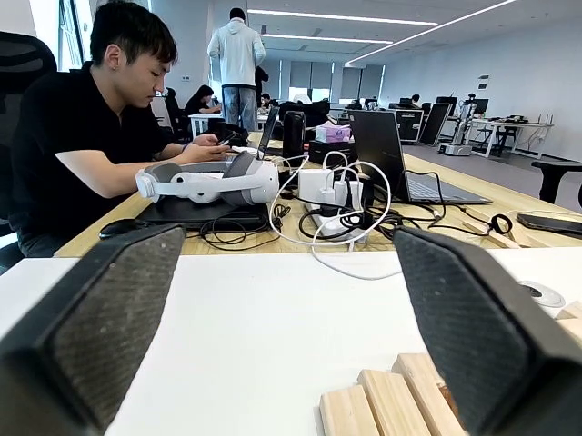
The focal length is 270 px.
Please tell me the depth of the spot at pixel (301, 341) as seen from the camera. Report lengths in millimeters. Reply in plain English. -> The spot at pixel (301, 341) is at a depth of 289 millimeters.
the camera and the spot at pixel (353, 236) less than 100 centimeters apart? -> Yes
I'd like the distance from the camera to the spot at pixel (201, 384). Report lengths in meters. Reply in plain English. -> The spot at pixel (201, 384) is at a depth of 0.240 meters.
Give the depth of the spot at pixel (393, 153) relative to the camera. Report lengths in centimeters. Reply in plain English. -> The distance from the camera to the spot at pixel (393, 153) is 72.3 centimeters.
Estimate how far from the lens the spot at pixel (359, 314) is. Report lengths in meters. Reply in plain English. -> Looking through the camera, the spot at pixel (359, 314) is about 0.328 meters away.
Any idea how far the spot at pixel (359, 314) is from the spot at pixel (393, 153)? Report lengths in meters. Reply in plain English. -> The distance from the spot at pixel (359, 314) to the spot at pixel (393, 153) is 0.529 meters.
